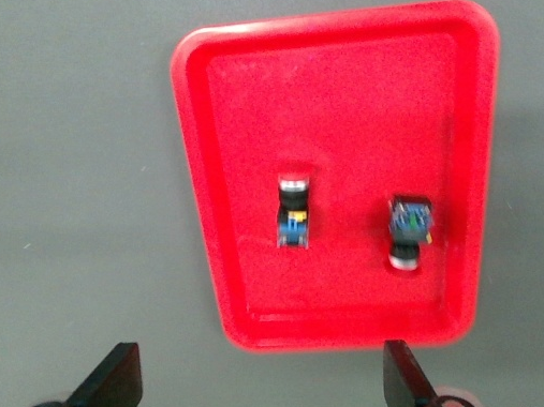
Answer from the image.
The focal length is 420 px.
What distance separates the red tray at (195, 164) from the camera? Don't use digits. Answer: Thirty-nine centimetres
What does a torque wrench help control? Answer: How tightly a fastener is turned
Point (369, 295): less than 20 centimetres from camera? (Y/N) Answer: N
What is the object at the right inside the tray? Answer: It is a small electronic-looking part with a dark body and a round, whitish end.
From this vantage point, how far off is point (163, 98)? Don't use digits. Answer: Thirty-nine centimetres
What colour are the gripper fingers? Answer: The gripper fingers are black.
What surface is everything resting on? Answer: Everything is on a plain grey surface.
